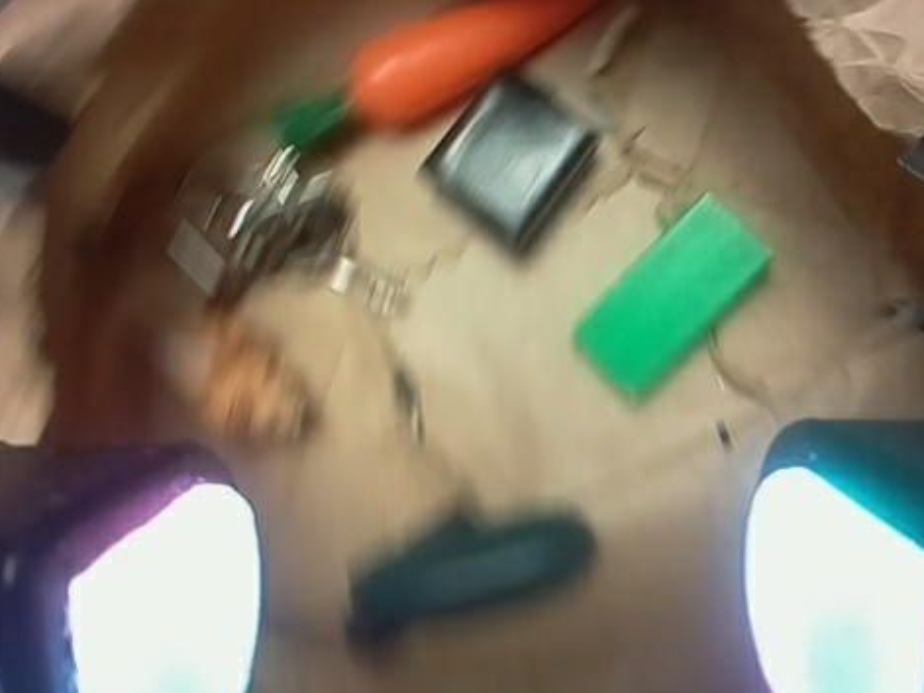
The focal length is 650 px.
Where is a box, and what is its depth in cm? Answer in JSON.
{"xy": [509, 163], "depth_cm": 21.6}
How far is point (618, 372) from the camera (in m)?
0.199
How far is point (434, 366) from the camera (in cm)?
22.2
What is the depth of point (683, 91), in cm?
22.4
